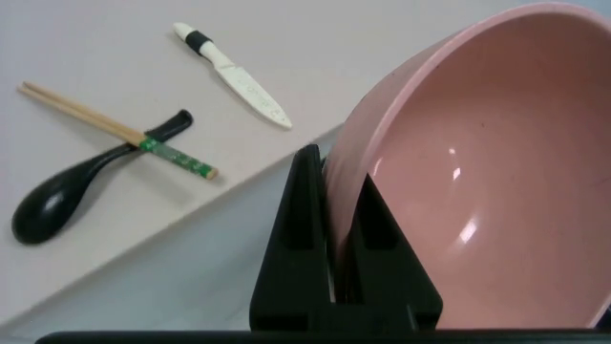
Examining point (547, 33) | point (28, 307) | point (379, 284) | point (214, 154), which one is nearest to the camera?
point (379, 284)

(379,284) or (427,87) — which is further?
(427,87)

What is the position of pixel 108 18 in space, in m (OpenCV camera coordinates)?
(-0.258, -0.206, 0.408)

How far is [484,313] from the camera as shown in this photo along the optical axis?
15.1cm

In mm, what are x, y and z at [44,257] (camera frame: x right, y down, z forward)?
(-197, 61, 236)

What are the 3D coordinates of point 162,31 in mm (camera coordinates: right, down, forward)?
(-185, -188, 405)

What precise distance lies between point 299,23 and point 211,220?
326 millimetres

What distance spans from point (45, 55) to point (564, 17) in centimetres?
46.5

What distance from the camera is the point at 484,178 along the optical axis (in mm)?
160

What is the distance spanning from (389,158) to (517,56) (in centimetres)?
6.3

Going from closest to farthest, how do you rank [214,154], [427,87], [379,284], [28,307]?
[379,284]
[427,87]
[28,307]
[214,154]

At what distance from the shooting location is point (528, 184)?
0.512ft

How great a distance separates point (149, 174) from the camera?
284 mm

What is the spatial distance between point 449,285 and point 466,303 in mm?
11

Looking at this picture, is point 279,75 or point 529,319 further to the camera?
point 279,75

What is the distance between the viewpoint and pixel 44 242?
0.791ft

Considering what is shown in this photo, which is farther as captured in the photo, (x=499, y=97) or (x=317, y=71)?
(x=317, y=71)

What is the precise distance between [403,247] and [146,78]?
1.200 ft

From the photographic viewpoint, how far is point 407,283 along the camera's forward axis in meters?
0.069

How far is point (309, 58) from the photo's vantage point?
40.8cm

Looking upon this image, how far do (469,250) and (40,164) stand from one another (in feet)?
1.126

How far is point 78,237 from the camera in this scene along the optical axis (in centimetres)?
24.6

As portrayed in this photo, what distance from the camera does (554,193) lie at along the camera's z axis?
15.2 cm
